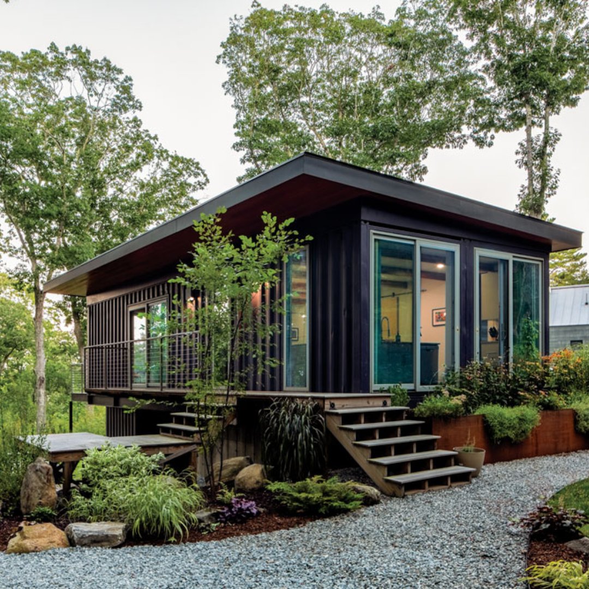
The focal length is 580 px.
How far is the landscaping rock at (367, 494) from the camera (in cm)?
475.0
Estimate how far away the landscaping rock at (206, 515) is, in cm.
444.1
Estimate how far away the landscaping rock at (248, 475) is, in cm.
544.1
